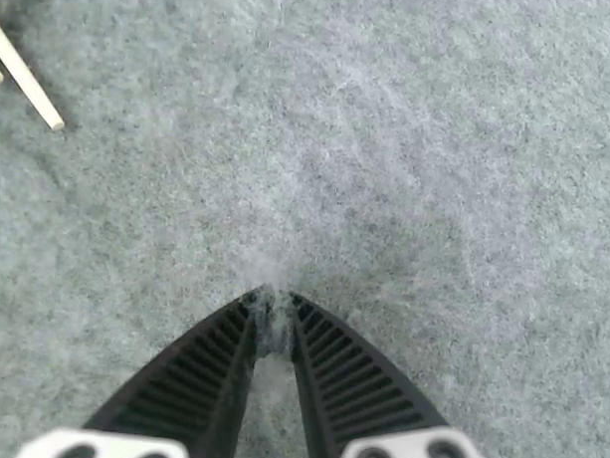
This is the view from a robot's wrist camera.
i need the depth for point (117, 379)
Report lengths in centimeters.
about 14.0 cm
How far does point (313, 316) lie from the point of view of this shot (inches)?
about 5.0 in
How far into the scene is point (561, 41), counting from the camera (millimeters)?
about 262 mm
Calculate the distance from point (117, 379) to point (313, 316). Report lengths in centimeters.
about 6.6 cm
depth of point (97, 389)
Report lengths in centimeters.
about 13.7 cm
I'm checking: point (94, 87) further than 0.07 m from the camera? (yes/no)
yes
